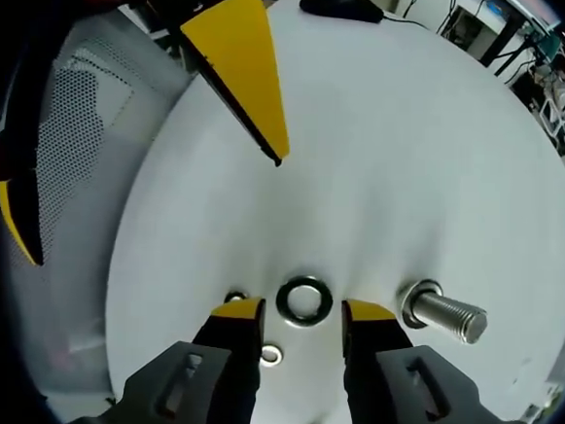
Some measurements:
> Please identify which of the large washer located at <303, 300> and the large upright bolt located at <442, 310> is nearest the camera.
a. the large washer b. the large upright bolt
b
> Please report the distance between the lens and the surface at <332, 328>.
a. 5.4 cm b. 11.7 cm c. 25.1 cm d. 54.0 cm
b
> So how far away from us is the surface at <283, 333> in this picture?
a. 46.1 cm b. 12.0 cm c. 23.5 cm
b
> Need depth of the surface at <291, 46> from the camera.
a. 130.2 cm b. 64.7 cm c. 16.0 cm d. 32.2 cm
c
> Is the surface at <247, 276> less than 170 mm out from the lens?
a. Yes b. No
a
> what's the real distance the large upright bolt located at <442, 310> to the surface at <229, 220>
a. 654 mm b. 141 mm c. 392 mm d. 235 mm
b
